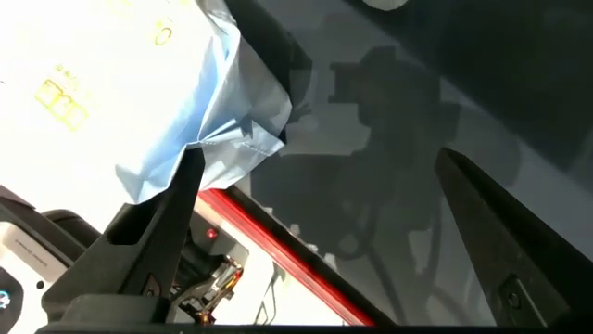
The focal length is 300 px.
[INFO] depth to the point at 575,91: 0.18 metres
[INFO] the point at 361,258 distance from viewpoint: 0.19 metres
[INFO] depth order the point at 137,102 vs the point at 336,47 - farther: The point at 336,47
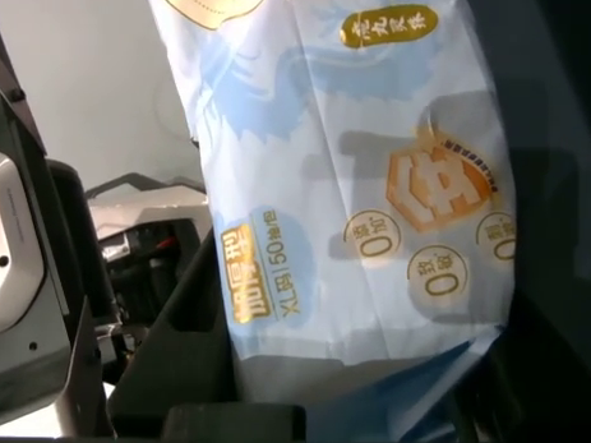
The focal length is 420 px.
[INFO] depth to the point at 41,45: 1.09 metres
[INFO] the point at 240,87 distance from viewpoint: 0.09 metres
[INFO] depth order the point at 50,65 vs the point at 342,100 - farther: The point at 50,65
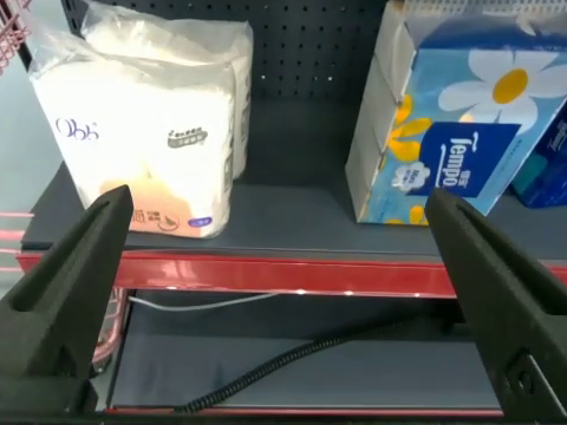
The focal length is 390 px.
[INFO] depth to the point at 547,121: 0.35 metres
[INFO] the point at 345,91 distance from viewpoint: 0.58 metres
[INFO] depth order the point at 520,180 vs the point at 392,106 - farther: The point at 520,180
